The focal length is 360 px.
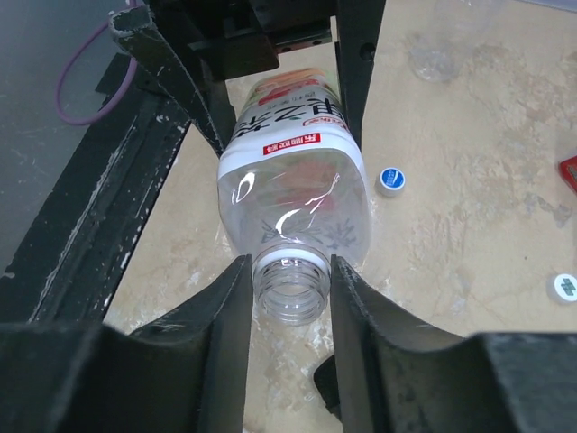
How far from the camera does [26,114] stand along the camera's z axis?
1.390 feet

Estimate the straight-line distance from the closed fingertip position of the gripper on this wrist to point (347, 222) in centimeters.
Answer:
3.0

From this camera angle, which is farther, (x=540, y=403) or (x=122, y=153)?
(x=122, y=153)

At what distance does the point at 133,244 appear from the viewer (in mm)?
376

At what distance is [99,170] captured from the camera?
0.400 meters

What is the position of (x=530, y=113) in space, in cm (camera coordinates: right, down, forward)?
(30.8, -14.3, 46.0)

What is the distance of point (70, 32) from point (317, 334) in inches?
19.86

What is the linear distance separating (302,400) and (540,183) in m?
0.370

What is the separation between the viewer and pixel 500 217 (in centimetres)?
40.4

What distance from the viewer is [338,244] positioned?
0.157 metres

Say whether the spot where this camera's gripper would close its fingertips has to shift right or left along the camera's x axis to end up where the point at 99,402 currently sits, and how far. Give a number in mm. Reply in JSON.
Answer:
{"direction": "left", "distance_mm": 22}

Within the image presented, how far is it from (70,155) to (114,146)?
0.050 meters

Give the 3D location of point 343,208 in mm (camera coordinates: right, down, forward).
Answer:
(21, -6, 152)

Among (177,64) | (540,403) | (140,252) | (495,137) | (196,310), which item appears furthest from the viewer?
(495,137)

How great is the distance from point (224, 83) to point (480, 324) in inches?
13.08

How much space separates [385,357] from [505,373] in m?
0.031

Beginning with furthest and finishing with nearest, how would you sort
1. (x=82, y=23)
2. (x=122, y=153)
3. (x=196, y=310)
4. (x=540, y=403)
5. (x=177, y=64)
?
(x=82, y=23) → (x=122, y=153) → (x=177, y=64) → (x=196, y=310) → (x=540, y=403)

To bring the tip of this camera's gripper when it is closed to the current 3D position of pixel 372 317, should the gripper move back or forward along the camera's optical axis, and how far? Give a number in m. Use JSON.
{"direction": "back", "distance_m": 0.067}

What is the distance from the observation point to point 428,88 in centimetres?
46.9

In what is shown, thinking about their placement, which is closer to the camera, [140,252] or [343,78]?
[343,78]

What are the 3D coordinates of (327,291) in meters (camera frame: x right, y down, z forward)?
(0.012, 0.027, 0.137)

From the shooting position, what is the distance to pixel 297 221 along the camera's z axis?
0.147m

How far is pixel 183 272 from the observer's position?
14.54 inches

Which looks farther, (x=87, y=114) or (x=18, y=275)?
(x=87, y=114)

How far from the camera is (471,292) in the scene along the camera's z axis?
372mm

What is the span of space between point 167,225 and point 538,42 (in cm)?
57.0

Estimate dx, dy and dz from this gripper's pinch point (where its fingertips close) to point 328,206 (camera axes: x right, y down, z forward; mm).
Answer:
(15, -24, -1)
